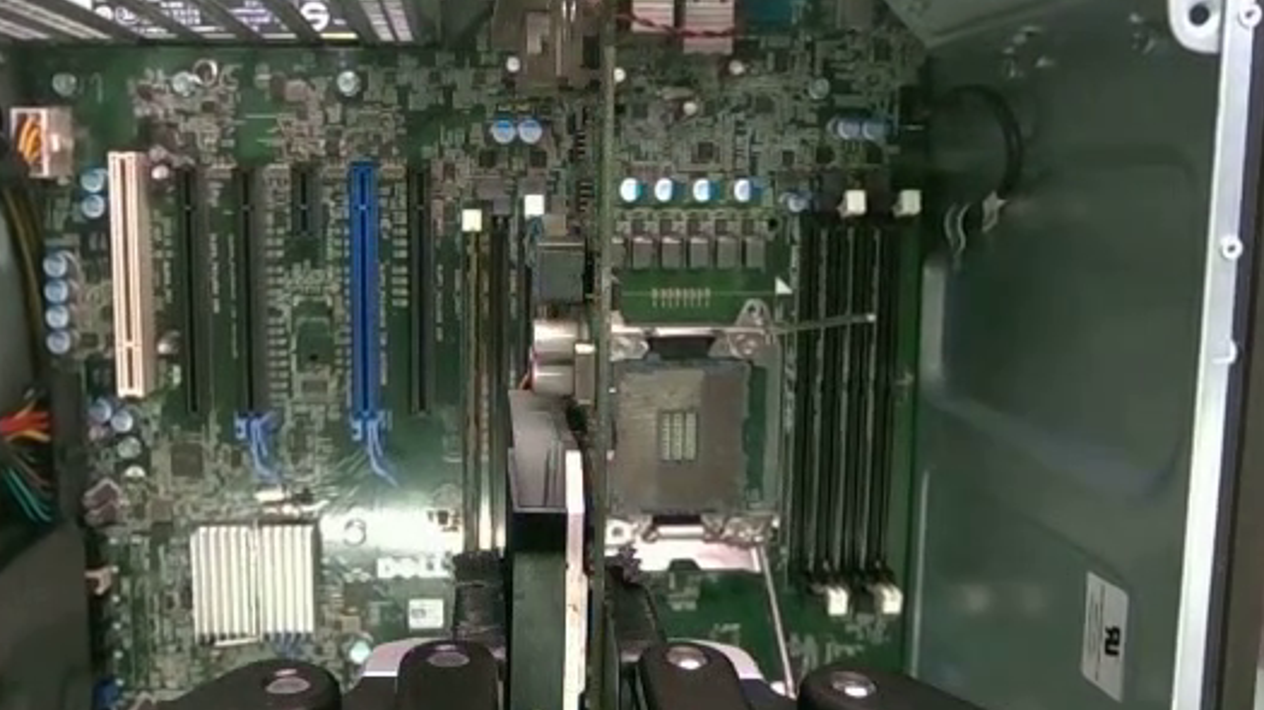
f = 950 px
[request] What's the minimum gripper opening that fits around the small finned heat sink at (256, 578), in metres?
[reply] 0.045 metres, roughly.
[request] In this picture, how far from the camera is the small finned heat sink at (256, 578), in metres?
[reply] 0.350 metres.
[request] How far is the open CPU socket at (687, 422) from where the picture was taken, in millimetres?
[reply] I'd estimate 353 millimetres.
